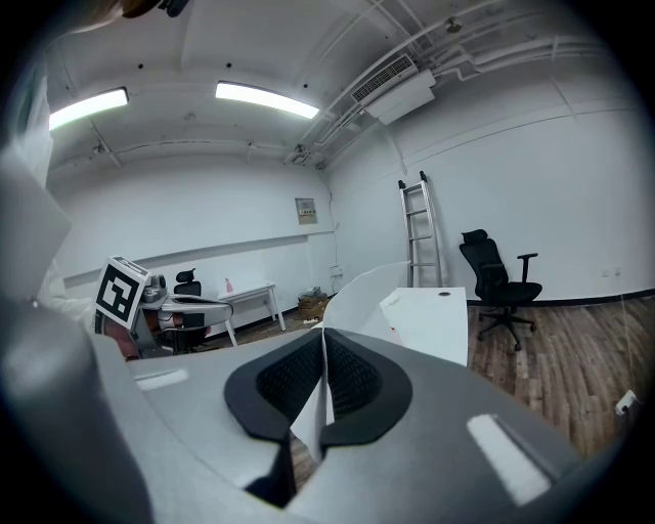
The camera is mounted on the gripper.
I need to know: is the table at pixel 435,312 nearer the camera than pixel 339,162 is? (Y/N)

Y

